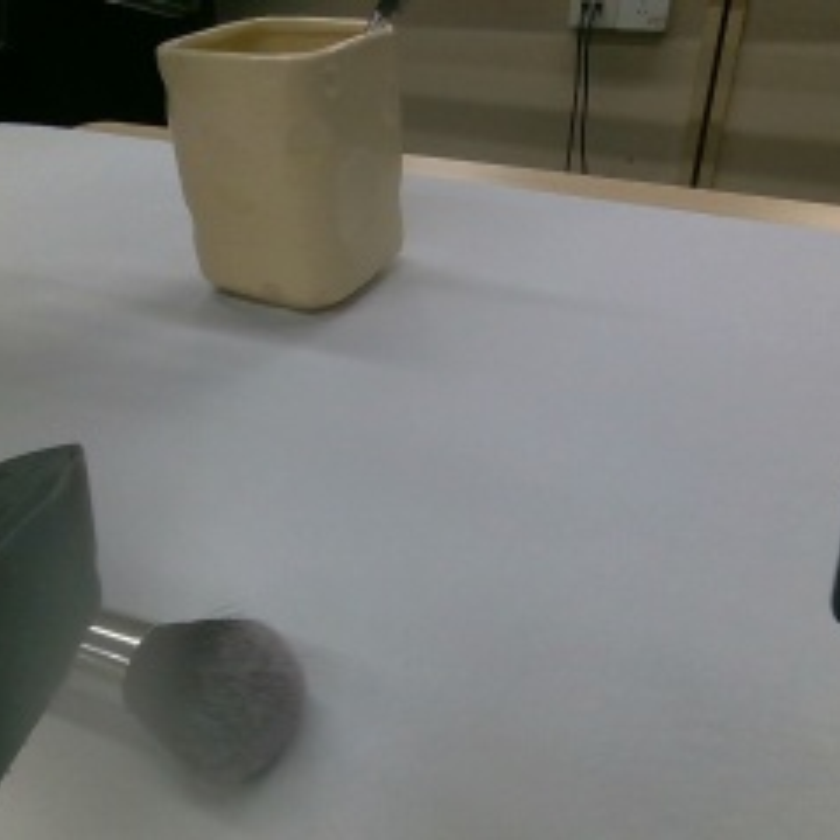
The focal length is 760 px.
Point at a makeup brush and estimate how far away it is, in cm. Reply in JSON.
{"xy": [211, 673], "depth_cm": 15.8}
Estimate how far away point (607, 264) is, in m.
0.37
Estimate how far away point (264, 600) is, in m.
0.21
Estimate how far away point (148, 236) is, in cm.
43.0
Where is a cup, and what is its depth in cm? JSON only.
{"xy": [285, 96], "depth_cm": 28.3}
